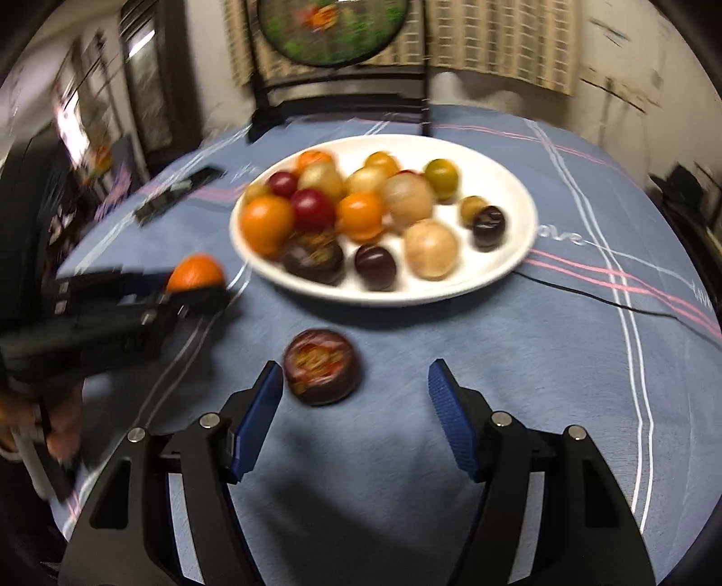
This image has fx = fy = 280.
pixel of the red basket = not in the image
dark brown mangosteen (x, y) = [321, 371]
distance from the surface at [221, 373] to the surface at [276, 302] (centimetres) = 6.0
the surface at [130, 217] observed depth (centimetres) = 31.6
